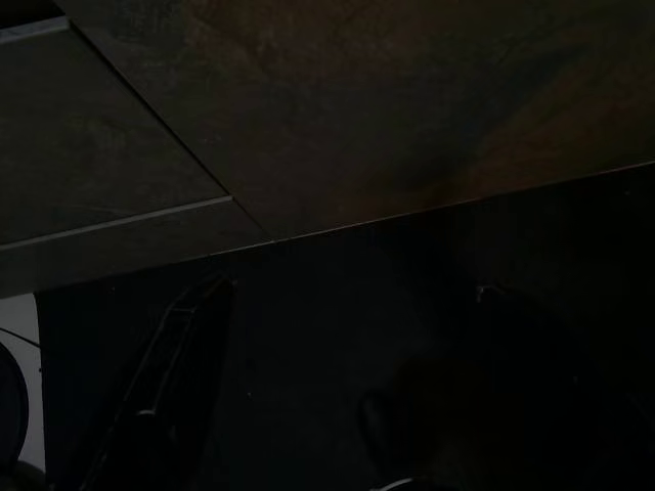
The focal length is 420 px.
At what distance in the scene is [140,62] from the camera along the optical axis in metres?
0.241

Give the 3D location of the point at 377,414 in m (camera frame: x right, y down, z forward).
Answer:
(0.075, 0.278, 0.660)

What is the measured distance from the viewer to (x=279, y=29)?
0.236m

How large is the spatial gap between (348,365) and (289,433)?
5.61 inches

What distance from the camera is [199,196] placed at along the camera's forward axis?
456mm

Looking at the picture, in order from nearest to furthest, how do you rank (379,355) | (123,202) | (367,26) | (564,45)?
(367,26)
(564,45)
(123,202)
(379,355)

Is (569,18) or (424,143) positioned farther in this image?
(424,143)

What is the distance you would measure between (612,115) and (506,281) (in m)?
0.321

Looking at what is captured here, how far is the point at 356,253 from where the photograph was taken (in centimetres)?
72.1

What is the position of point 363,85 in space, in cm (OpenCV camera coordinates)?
(2.5, -11.4, 30.7)

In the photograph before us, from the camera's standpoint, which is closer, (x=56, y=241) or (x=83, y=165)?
(x=83, y=165)

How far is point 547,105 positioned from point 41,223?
53.7 cm

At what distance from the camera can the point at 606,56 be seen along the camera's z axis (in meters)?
0.334

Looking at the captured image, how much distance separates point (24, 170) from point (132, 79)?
6.09 inches

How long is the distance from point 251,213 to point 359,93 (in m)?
0.277

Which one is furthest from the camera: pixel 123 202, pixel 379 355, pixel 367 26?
pixel 379 355

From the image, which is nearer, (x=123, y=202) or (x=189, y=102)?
(x=189, y=102)

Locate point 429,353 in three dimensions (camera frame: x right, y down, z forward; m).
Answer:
(0.162, 0.185, 0.678)

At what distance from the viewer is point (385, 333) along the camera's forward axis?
688mm

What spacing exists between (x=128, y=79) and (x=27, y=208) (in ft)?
0.788

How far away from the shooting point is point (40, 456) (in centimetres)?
68.3

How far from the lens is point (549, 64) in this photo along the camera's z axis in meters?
0.327

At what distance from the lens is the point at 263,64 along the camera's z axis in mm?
264
